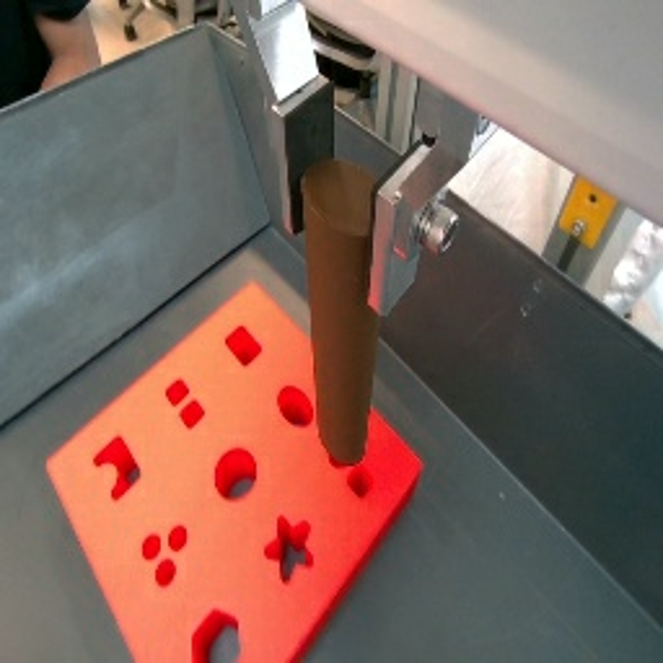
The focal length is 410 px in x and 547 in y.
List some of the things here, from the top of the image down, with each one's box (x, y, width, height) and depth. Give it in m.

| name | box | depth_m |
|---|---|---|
| gray metal bin | [0, 26, 663, 637] | 0.471 |
| yellow metal bracket | [559, 176, 57, 73] | 0.321 |
| red shape sorter board | [47, 285, 375, 378] | 0.324 |

